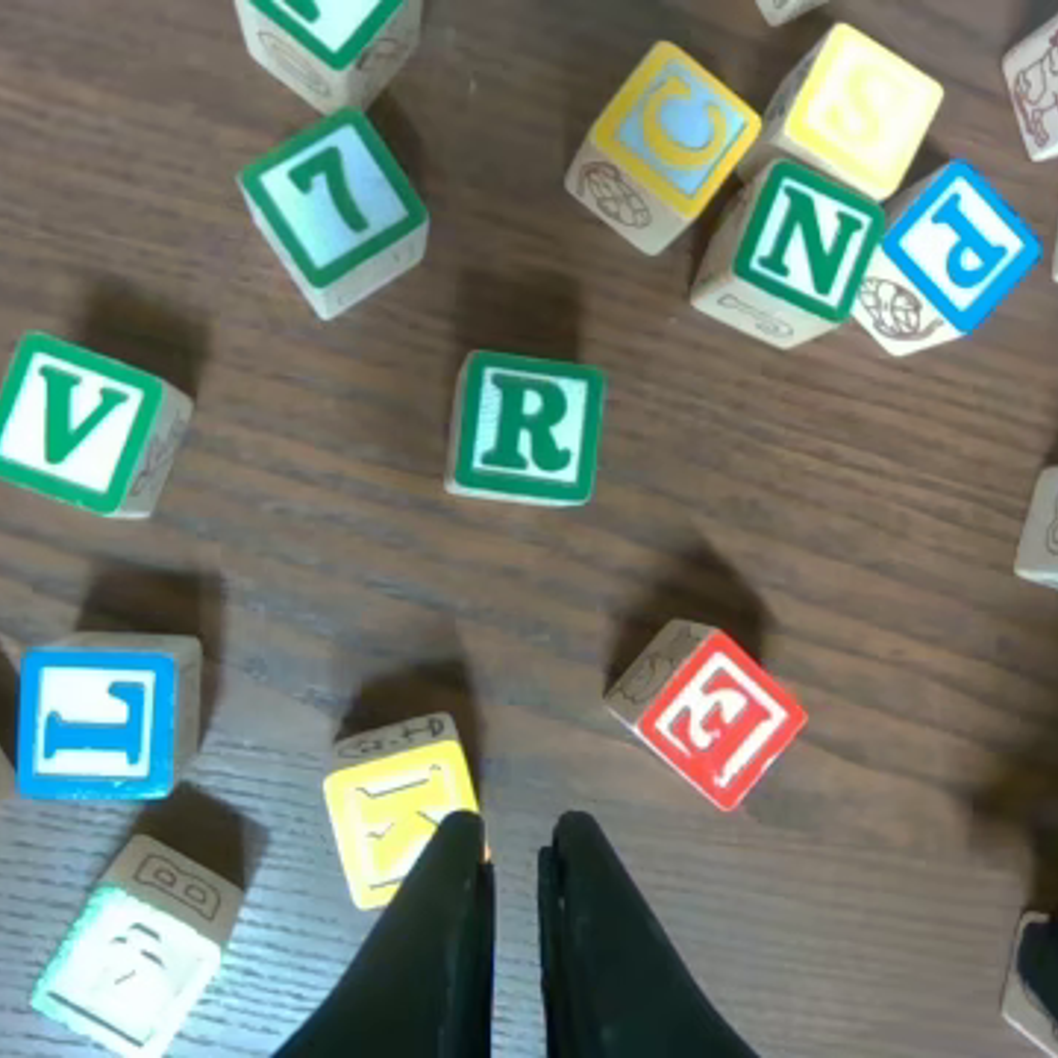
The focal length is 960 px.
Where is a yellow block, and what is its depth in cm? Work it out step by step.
Position in the image: (401, 809)
Opposite edges: (334, 830), (475, 791)
Span in pixels = √((475 − 334)² + (830 − 791)²) = 146 px
Actual span ≈ 3.1 cm
Depth = focal length × actual span / span in pixels = 960 × 3.1 / 146 = 20.4 cm
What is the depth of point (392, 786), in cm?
20.1
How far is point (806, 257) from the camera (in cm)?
21.2
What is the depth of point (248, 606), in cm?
22.6
